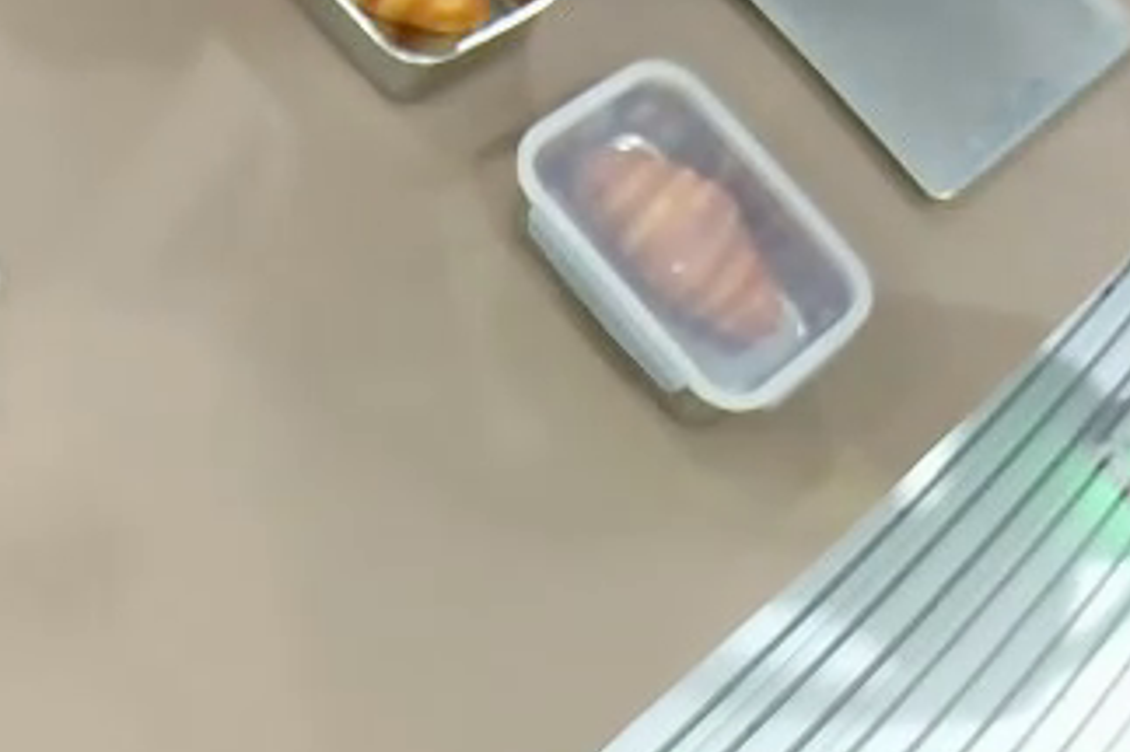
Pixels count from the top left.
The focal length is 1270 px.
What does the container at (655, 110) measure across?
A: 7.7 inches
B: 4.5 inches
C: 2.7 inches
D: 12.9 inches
A
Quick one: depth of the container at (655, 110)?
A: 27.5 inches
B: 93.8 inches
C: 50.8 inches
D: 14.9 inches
A
